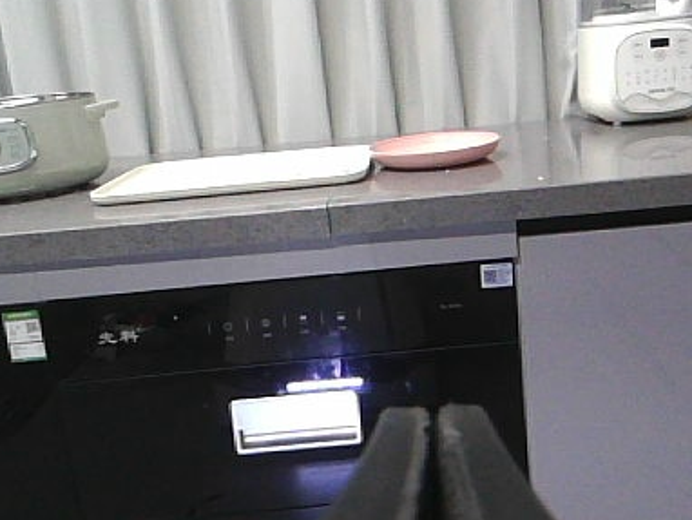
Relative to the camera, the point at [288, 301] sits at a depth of 1.13 metres.
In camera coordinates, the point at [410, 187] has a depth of 1.14 metres.
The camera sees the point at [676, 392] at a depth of 1.12 metres.
